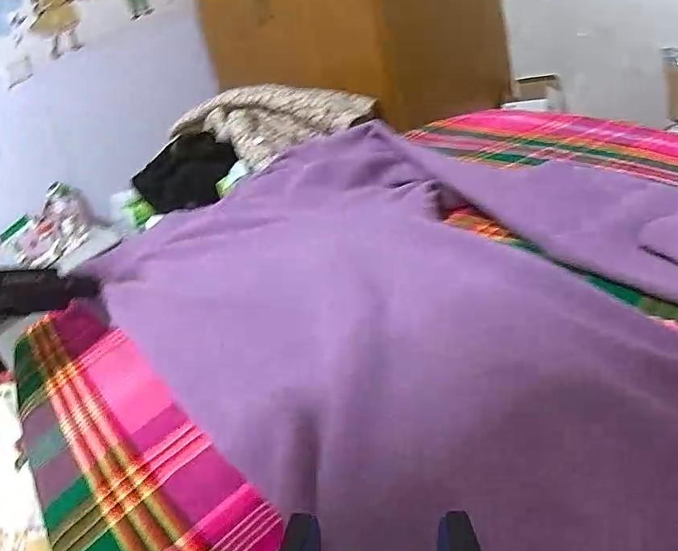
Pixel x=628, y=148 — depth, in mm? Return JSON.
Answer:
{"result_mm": 480}
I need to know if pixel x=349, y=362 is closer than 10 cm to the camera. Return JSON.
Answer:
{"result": false}
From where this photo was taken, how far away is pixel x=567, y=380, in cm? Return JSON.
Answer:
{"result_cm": 18.0}
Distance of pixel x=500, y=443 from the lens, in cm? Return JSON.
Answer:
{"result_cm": 16.4}
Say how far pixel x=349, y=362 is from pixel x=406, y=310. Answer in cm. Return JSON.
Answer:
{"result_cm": 4.6}
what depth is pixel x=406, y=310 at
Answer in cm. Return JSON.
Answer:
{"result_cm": 25.0}
